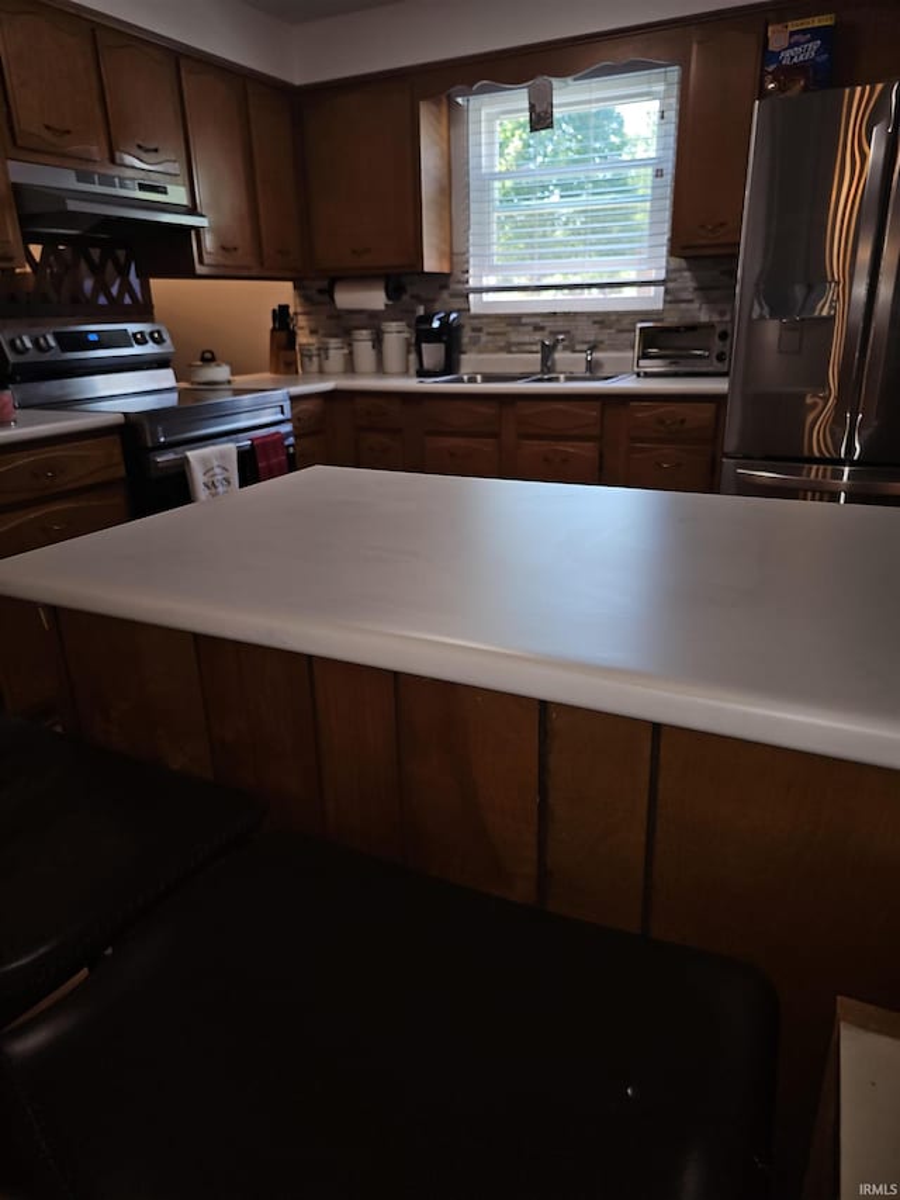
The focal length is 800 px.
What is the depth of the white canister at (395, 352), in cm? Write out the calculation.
Endpoints: (395, 321), (395, 376)
Actual size ≈ 27.6 cm
Apparent size = 376 - 321 = 55 px
Distance = focal length · actual size / apparent size = 800 · 27.6 / 55 = 401.5 cm
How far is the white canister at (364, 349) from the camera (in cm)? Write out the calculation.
Endpoints: (362, 329), (365, 375)
Actual size ≈ 23.9 cm
Apparent size = √((365 - 362)² + (375 - 329)²) = 46 px
Distance = focal length · actual size / apparent size = 800 · 23.9 / 46 = 415.7 cm
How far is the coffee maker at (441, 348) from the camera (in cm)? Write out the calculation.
Endpoints: (438, 311), (438, 377)
Actual size ≈ 32.1 cm
Apparent size = 377 - 311 = 66 px
Distance = focal length · actual size / apparent size = 800 · 32.1 / 66 = 389.1 cm
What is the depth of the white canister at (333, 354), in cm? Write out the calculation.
Endpoints: (335, 338), (335, 375)
Actual size ≈ 19.2 cm
Apparent size = 375 - 338 = 37 px
Distance = focal length · actual size / apparent size = 800 · 19.2 / 37 = 415.1 cm
